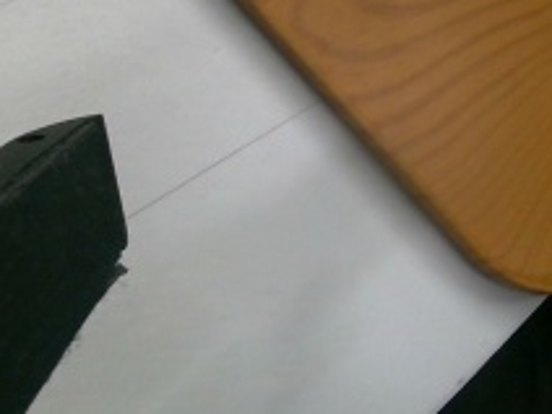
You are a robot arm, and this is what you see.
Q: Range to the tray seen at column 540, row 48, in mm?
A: 230
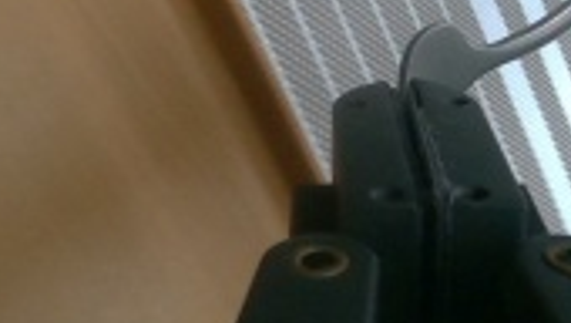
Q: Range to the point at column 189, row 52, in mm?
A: 159
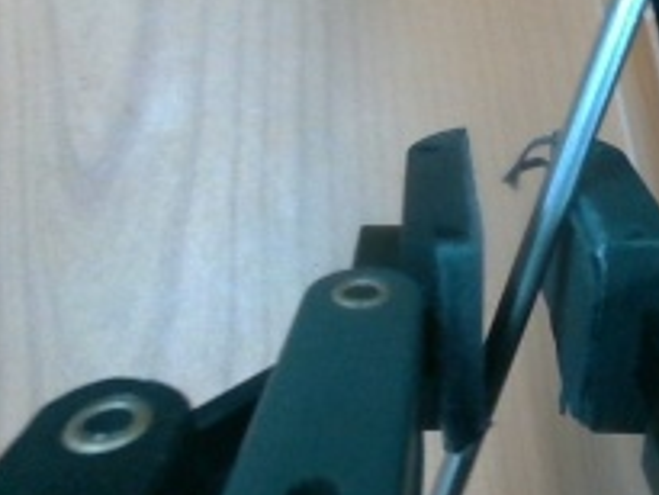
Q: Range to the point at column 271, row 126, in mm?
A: 183
